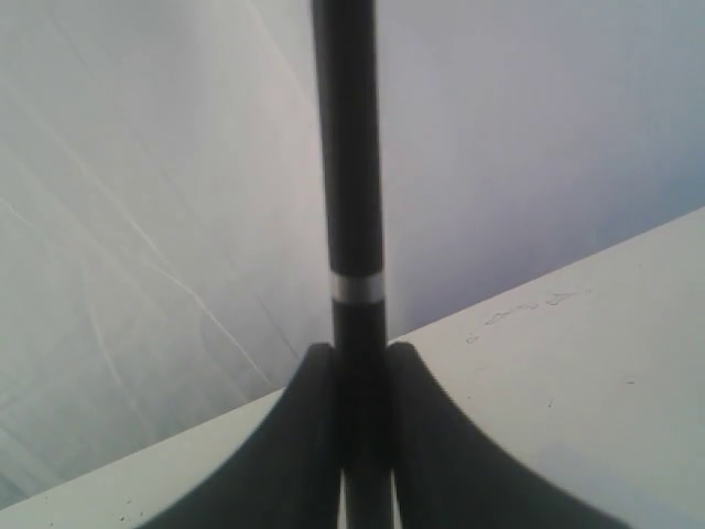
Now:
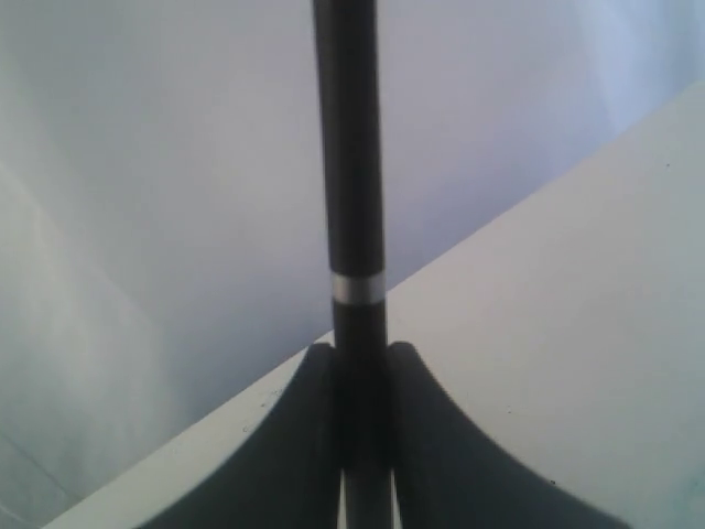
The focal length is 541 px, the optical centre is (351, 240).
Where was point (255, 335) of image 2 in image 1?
[481, 266]
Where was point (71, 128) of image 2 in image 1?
hidden
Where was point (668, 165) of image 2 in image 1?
out of view
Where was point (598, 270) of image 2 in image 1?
out of view
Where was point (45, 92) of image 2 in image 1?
hidden
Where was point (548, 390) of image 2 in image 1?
out of view
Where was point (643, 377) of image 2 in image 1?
out of view
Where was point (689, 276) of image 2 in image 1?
out of view
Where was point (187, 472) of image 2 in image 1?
hidden
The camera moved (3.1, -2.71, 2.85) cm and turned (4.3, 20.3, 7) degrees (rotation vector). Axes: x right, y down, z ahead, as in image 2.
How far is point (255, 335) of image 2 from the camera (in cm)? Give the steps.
In image 1: (481, 266)
Lens distortion: small
Corrected for the turn = (481, 266) rotated by (-4.3, -20.3, -7) degrees = (292, 302)
Shift in x = 292 − 255 = 37 px
Pixels from centre = 292 − 351 = -59 px
Depth = (focal length × move right − pixels from centre × move ahead) ÷ shift = (541 × 3.1 − (-59) × 2.85) ÷ 37 = (1677.1 − (-168.15)) ÷ 37 = 1845.25 ÷ 37 = 49.9 cm
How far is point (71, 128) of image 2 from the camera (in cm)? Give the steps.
In image 1: hidden, so can't triangulate
Depth by eye ≈ 38.9 cm
